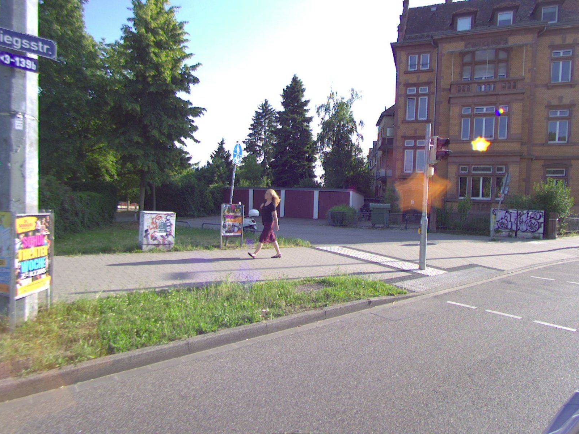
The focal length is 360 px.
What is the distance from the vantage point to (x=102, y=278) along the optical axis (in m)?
6.18

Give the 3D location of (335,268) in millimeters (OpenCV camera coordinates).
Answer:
(1047, 1129, 8144)

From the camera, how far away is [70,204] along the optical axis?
1261 centimetres

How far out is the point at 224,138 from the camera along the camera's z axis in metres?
70.0

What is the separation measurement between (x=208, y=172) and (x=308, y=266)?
193 feet

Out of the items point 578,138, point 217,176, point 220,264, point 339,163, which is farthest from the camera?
point 217,176

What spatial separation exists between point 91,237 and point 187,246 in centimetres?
438

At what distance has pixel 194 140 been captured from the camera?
20.5 m

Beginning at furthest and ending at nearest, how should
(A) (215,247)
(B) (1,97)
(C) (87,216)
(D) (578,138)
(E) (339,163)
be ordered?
(E) (339,163) → (D) (578,138) → (C) (87,216) → (A) (215,247) → (B) (1,97)

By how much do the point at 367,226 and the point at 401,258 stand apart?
12.1 m

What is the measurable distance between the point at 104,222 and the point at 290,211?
14.9 meters

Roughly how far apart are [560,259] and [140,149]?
16476 millimetres

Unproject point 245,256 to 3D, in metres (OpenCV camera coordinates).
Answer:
(-1.08, 0.95, 9.00)

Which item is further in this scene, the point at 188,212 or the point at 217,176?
the point at 217,176

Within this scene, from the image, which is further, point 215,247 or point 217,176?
point 217,176

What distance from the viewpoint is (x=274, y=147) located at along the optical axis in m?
57.6

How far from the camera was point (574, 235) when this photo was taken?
60.1ft

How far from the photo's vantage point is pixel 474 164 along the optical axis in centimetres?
2296

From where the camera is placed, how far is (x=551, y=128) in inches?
897

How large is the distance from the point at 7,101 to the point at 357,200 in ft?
87.4

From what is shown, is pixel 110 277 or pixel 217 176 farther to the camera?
pixel 217 176

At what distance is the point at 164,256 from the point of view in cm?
842

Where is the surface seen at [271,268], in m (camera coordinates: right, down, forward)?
(-0.37, 1.07, 7.69)
